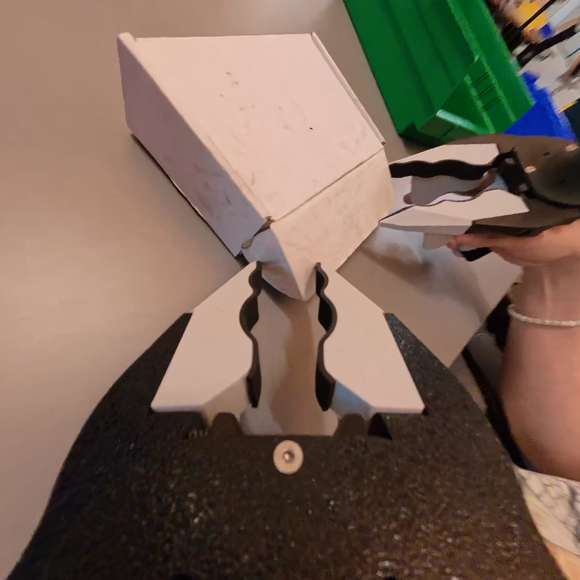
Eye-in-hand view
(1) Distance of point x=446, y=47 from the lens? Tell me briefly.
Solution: The distance between the lens and point x=446, y=47 is 27.2 cm.
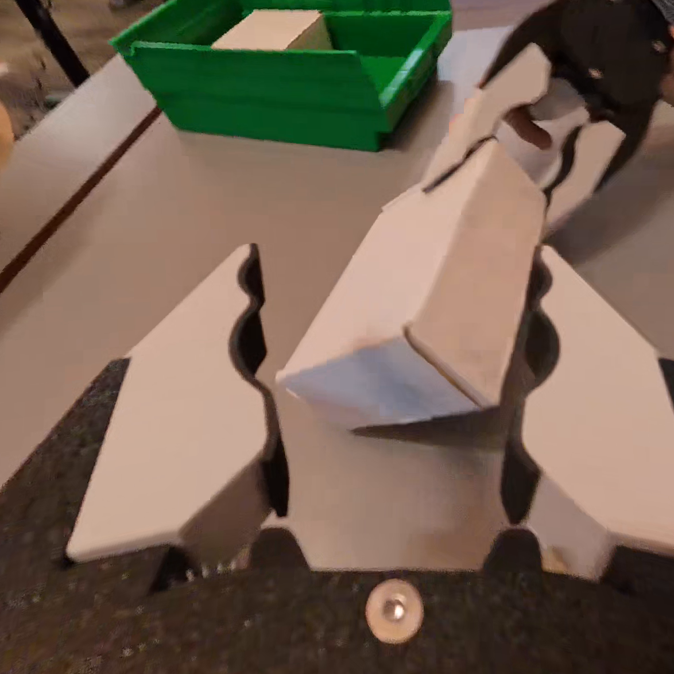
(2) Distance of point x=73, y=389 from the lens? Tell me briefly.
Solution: The distance between the lens and point x=73, y=389 is 36.2 cm.
